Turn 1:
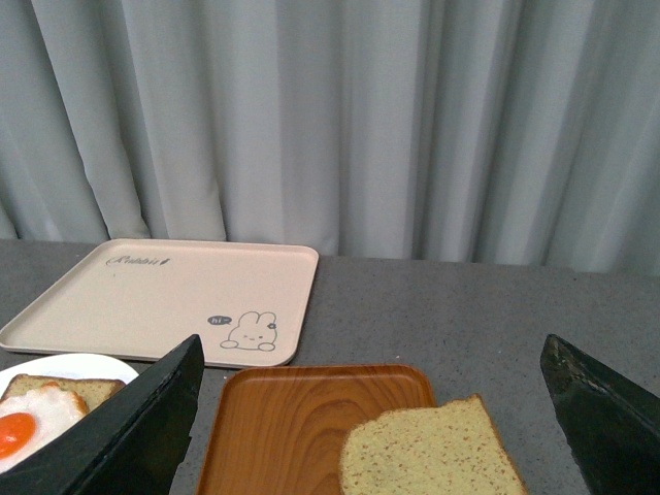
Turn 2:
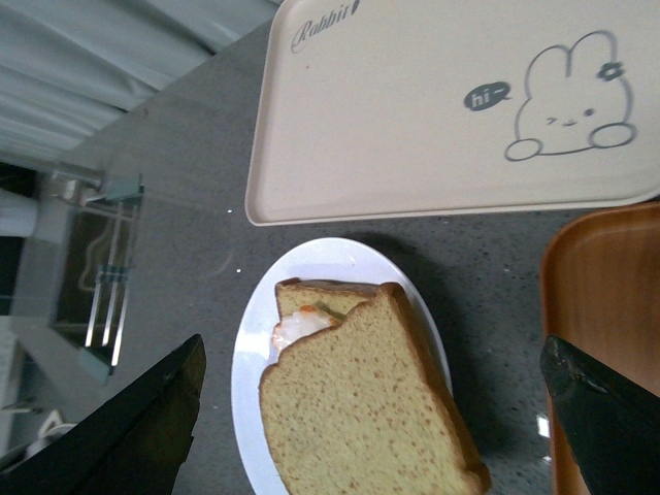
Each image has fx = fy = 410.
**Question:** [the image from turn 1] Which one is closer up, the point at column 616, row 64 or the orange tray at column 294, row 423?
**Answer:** the orange tray at column 294, row 423

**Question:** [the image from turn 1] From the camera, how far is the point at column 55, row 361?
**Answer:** 454 millimeters

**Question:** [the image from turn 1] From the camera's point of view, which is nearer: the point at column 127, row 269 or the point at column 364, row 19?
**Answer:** the point at column 364, row 19

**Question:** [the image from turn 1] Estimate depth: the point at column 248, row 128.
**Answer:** 597 millimeters

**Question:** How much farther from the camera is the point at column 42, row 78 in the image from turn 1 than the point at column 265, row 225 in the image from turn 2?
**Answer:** 152 millimeters

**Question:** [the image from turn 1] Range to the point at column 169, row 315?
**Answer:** 566 millimeters

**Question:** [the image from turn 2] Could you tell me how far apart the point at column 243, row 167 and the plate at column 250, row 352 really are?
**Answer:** 230 millimeters

